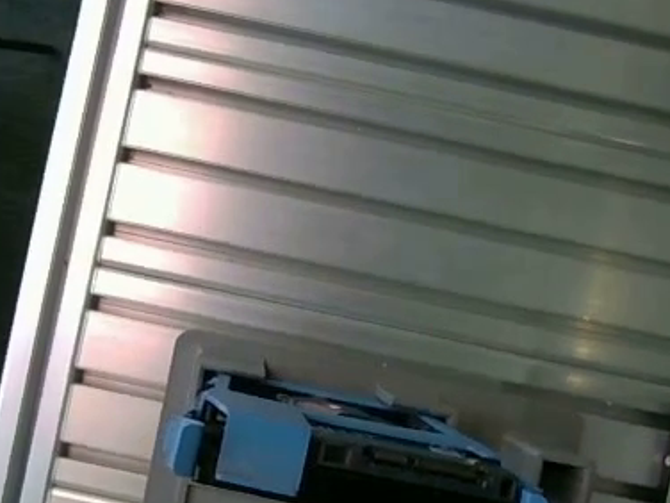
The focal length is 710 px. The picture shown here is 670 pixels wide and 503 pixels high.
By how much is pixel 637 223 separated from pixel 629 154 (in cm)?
3.7

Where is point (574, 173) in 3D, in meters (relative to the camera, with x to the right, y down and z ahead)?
(0.126, -0.041, 0.392)

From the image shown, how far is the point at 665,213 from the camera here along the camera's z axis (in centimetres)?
39.7

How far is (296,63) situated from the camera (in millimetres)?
379

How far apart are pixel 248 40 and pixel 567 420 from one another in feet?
0.859

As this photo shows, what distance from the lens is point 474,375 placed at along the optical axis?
38.0cm

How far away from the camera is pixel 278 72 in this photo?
378mm

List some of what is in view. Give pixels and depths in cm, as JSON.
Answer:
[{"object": "disk", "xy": [357, 457], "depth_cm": 21.8}]

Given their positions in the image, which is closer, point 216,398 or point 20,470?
point 216,398

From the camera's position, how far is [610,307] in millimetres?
390

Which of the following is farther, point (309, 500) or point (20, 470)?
point (20, 470)

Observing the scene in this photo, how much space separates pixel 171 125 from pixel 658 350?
286mm

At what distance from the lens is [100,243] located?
36.3 centimetres

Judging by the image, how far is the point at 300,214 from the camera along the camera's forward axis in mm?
375

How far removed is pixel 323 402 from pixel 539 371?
128 millimetres

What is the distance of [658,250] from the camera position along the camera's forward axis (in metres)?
0.395

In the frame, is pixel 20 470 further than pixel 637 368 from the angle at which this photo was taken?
No

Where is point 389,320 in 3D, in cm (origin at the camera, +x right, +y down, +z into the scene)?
(2.8, 3.7, 37.7)
